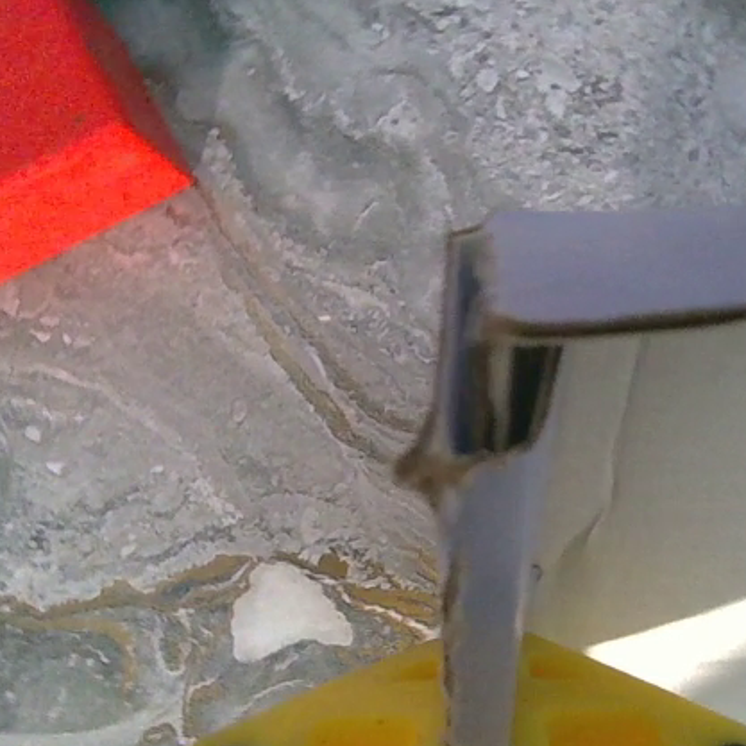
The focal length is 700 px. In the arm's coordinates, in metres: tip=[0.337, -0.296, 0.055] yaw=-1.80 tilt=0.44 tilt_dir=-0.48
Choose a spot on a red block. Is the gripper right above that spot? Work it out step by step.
Red block: at (25, 135)
Where the gripper would land: (453, 598)
Offset right in the picture ≈ -0.058 m
Offset up in the picture ≈ 0.071 m
Picture right, in the arm's axes = (cos(yaw), sin(yaw)) = (cos(-1.80), sin(-1.80)) = (-0.227, -0.974)
Picture up, in the arm's axes = (-sin(yaw), cos(yaw)) = (0.974, -0.227)
Move = offset right × picture right + offset up × picture up = -0.058 × (-0.227, -0.974) + 0.071 × (0.974, -0.227) = (0.082, 0.040) m
Goal = tip + move = (0.337, -0.296) + (0.082, 0.040) = (0.419, -0.256) m
Length of the move = √(0.082² + 0.040²) = 0.091 m
Lined up (within 0.02 m)? 0.091 ≥ 0.02, so no
